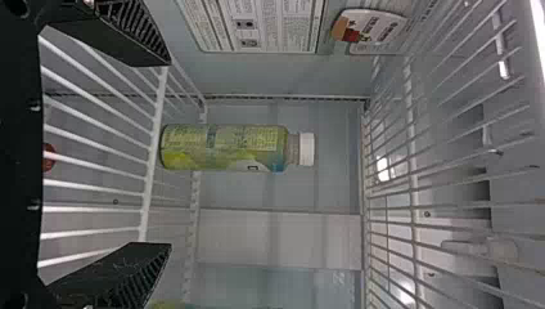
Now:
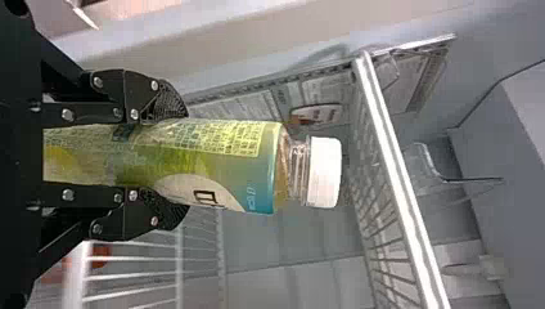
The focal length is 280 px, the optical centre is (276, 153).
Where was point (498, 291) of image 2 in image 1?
[493, 274]
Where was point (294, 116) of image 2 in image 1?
[343, 21]
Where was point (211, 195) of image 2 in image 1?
moved
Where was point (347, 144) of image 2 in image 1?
[376, 86]
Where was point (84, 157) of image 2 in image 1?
out of view
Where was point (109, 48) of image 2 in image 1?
out of view
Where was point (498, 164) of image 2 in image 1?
out of view
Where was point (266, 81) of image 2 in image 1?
out of view
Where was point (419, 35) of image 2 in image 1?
out of view
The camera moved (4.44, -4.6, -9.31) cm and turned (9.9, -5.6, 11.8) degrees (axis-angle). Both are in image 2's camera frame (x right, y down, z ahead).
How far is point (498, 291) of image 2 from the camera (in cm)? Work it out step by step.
In image 1: (493, 274)
Lens distortion: small
Without the rotation = (493, 274) rotated by (-9.9, 5.6, -11.8) degrees = (593, 290)
Parallax in x = 593 − 498 = 95 px
Pixels from centre = 593 − 276 = 317 px
Depth = (focal length × move right − pixels from centre × move ahead) ÷ parallax = (280 × 4.44 − 317 × (-9.31)) ÷ 95 = (1243.2 − (-2951.27)) ÷ 95 = 4194.47 ÷ 95 = 44.2 cm
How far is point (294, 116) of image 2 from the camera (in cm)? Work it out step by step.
In image 1: (343, 21)
Lens distortion: small
Without the rotation = (343, 21) rotated by (-9.9, 5.6, -11.8) degrees = (344, 61)
Parallax in y = 61 − 116 = -55 px
Pixels from centre = 61 − 153 = -92 px
Depth = (focal length × move down − pixels from centre × move ahead) ÷ parallax = (280 × (-4.6) − (-92) × (-9.31)) ÷ (-55) = (-1288 − 856.52) ÷ (-55) = -2144.52 ÷ (-55) = 39.0 cm
